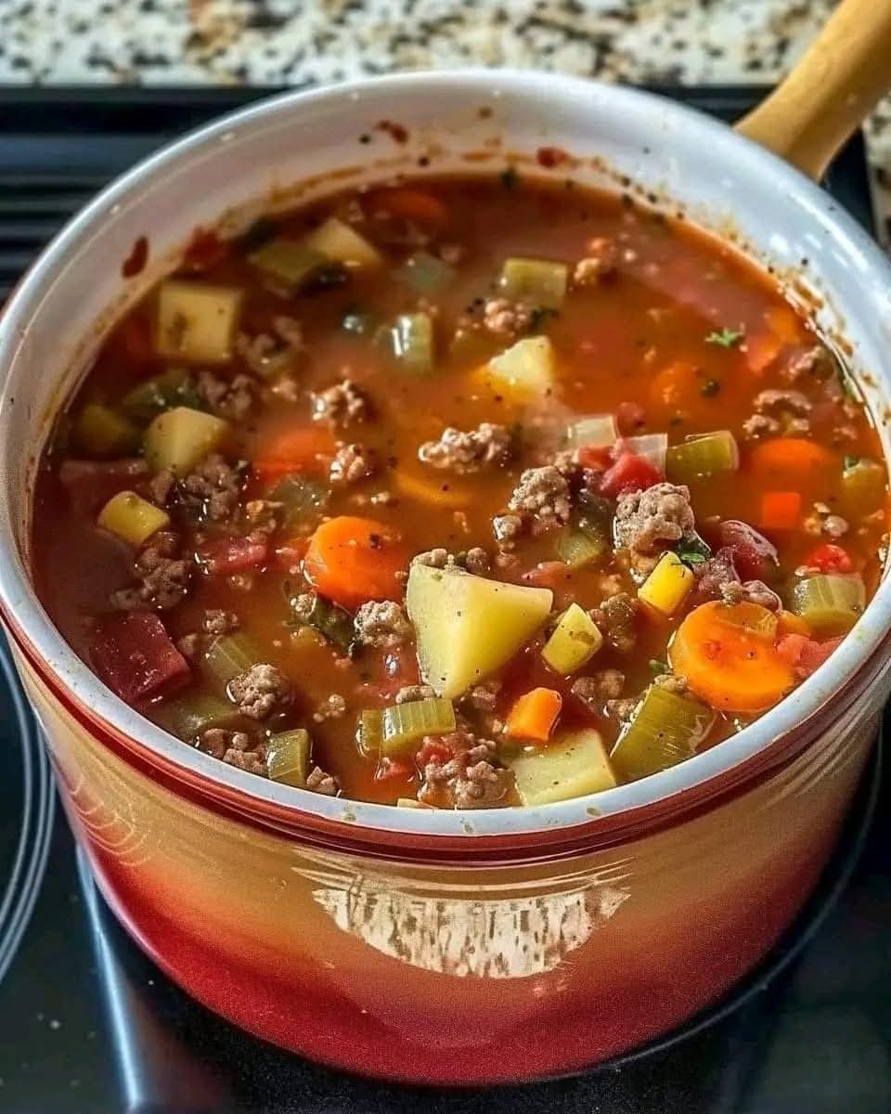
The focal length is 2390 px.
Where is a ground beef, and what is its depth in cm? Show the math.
Position in the image: (467, 449)
Endpoints: (418, 457), (510, 441)
Span in pixels = sqrt((510 - 418)^2 + (457 - 441)^2) = 93 px
Real span: about 2.3 cm
Depth = focal length * real span / span in pixels = 2390 * 2.3 / 93 = 59.1 cm
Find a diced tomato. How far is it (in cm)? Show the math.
Position in the image: (137, 657)
Endpoints: (98, 625), (180, 687)
Span in pixels = sqrt((180 - 98)^2 + (687 - 625)^2) = 103 px
Real span: about 2.4 cm
Depth = focal length * real span / span in pixels = 2390 * 2.4 / 103 = 55.7 cm
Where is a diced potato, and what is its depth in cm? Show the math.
Position in the image: (469, 624)
Endpoints: (418, 637), (551, 602)
Span in pixels = sqrt((551 - 418)^2 + (637 - 602)^2) = 138 px
Real span: about 3.2 cm
Depth = focal length * real span / span in pixels = 2390 * 3.2 / 138 = 55.4 cm
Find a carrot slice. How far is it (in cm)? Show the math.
Position in the image: (731, 656)
Endpoints: (684, 620), (781, 696)
Span in pixels = sqrt((781 - 684)^2 + (696 - 620)^2) = 123 px
Real span: about 2.8 cm
Depth = focal length * real span / span in pixels = 2390 * 2.8 / 123 = 54.4 cm
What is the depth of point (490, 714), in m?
0.539
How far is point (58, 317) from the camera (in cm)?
58.7
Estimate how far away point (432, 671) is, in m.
0.546
